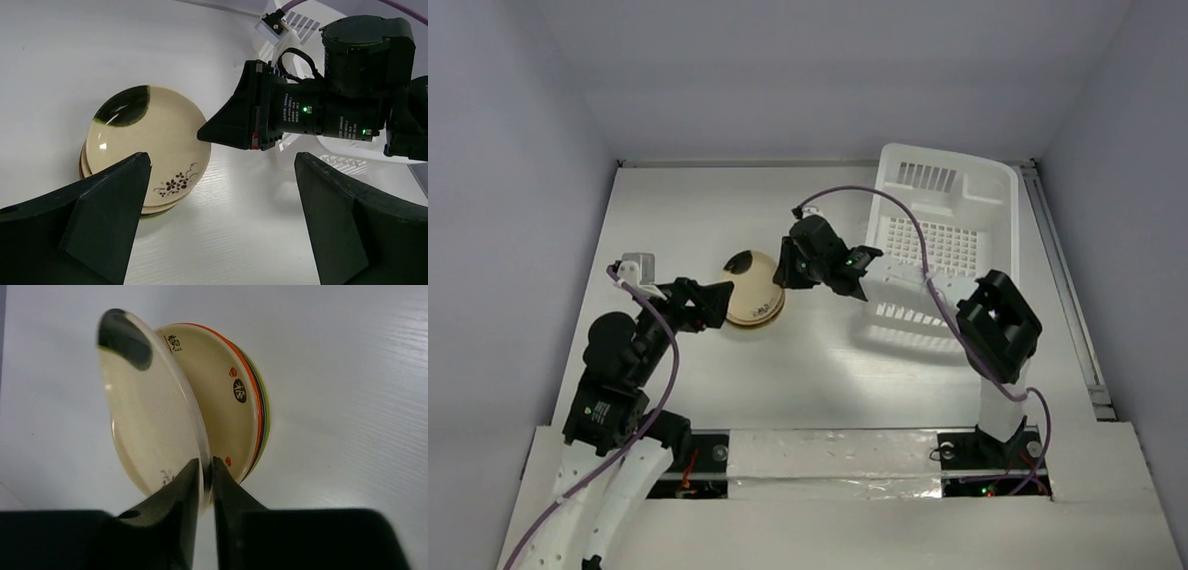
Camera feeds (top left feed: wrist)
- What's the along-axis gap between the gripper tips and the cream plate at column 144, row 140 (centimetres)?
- 13.5 centimetres
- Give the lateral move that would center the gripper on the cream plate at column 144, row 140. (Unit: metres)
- 0.108 metres to the left
